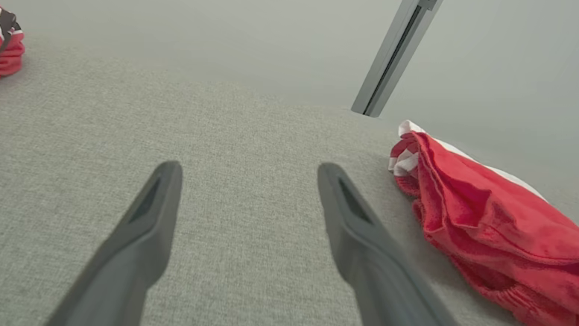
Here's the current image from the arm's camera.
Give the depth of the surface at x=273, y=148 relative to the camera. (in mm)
Approx. 317 mm.

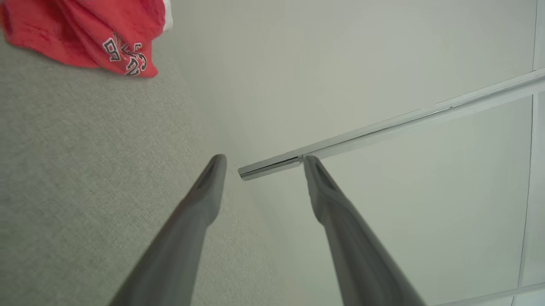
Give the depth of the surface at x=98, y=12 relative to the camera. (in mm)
Approx. 157 mm.

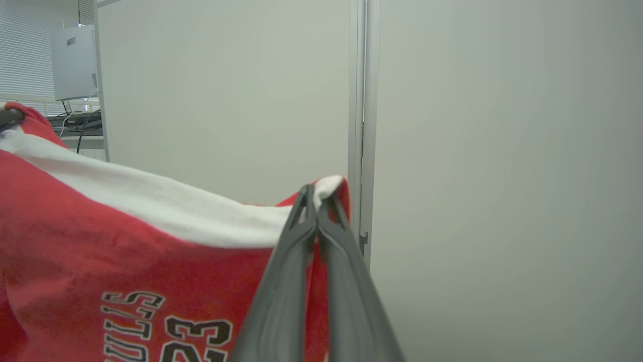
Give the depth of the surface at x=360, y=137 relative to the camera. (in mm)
Approx. 642 mm.

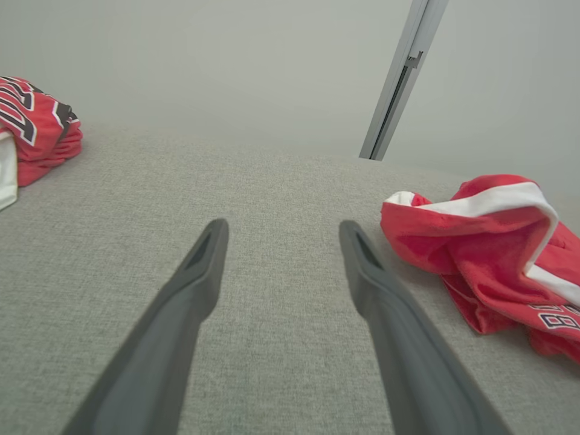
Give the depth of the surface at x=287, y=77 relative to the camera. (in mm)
Approx. 643 mm.

